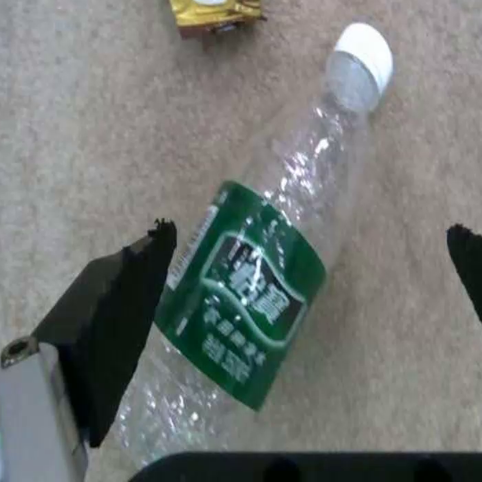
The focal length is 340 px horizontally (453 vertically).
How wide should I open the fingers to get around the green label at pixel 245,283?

0.052 metres

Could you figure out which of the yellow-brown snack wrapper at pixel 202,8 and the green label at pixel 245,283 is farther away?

the yellow-brown snack wrapper

